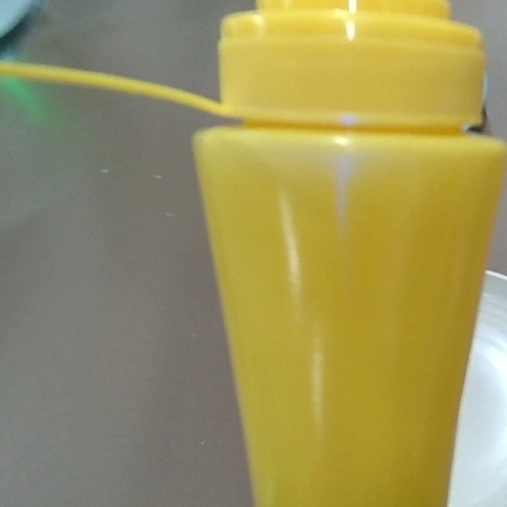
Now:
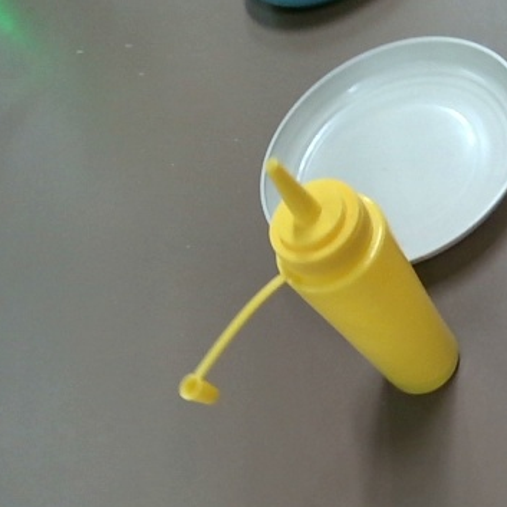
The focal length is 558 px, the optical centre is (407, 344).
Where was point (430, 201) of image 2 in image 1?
[474, 462]
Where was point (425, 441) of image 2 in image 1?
out of view
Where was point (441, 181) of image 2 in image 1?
[487, 439]
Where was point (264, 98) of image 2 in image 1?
hidden
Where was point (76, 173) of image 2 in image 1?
[87, 319]
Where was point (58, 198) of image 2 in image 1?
[64, 346]
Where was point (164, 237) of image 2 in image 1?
[178, 426]
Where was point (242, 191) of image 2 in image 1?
hidden
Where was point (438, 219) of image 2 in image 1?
[483, 489]
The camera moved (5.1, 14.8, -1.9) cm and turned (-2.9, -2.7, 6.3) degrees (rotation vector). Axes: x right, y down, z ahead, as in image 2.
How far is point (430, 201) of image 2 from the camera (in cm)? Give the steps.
Match in image 1: (474, 462)
Lens distortion: small
Corrected for the turn = (474, 462) rotated by (2.9, 2.7, -6.3) degrees = (511, 424)
Disparity in y = 424 - 201 = 223 px
Pixels from centre = 424 - 344 = 80 px
Depth = (focal length × move down - pixels from centre × move ahead) / disparity = (558 × 14.8 - 80 × (-1.9)) / 223 = (8258.4 - (-152)) / 223 = 8410.4 / 223 = 37.7 cm
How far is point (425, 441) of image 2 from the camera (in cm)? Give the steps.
Match in image 1: out of view, so can't triangulate
Estimated depth ≈ 32.0 cm
